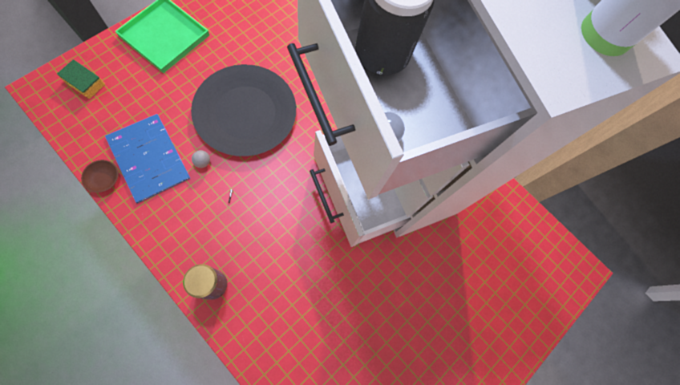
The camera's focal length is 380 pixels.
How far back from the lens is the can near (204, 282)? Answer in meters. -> 0.755 meters.
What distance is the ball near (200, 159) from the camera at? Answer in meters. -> 0.915 meters.
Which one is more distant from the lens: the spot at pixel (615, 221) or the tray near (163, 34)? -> The spot at pixel (615, 221).
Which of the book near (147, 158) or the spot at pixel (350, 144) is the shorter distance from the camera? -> The spot at pixel (350, 144).
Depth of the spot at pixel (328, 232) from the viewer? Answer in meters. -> 0.934 meters.
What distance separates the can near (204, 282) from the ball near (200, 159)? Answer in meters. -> 0.311 meters.
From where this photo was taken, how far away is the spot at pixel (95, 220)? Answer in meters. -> 1.742 meters.
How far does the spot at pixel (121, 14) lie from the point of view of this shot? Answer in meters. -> 2.081 meters.
